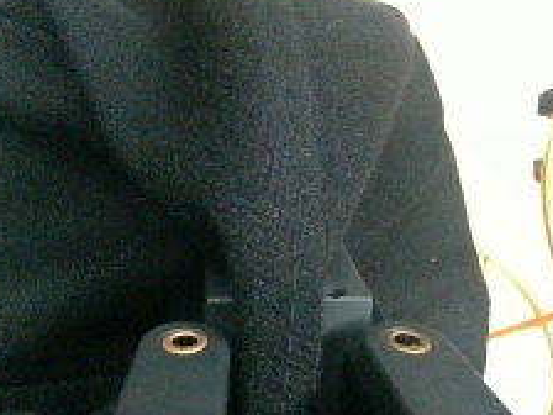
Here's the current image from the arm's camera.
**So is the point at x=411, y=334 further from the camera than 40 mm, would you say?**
yes

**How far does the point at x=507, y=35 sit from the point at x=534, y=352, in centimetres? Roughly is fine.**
28 cm

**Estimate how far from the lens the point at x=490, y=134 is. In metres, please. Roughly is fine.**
0.45 m

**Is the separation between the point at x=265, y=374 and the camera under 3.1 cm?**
no

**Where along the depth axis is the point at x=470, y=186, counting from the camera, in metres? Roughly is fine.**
0.42 m

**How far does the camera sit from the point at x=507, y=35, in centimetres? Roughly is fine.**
51 cm

